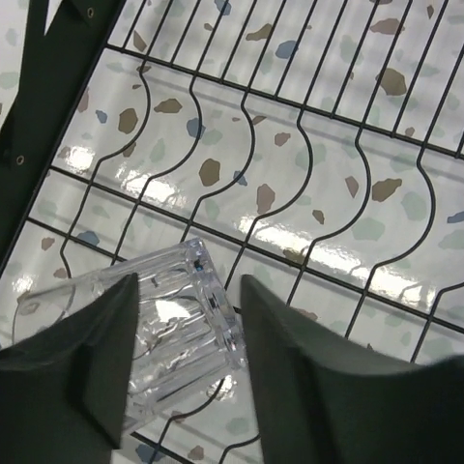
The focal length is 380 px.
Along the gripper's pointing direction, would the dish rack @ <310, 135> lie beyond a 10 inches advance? nope
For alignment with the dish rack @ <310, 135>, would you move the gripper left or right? The dish rack @ <310, 135>? right.
